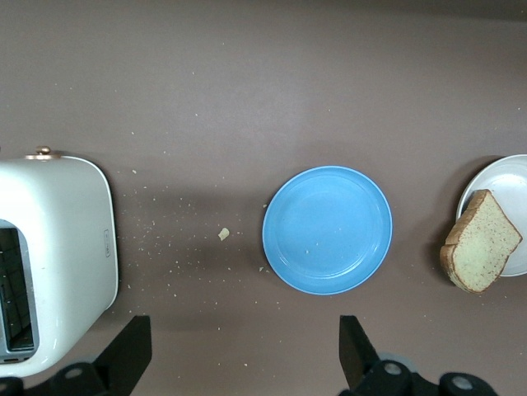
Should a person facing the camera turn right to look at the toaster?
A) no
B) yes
B
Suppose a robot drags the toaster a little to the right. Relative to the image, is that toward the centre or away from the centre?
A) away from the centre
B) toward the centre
B
